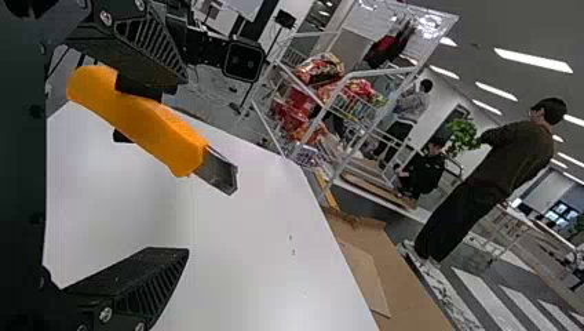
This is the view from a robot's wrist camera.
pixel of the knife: [148, 127]
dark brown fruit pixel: dark brown fruit not found
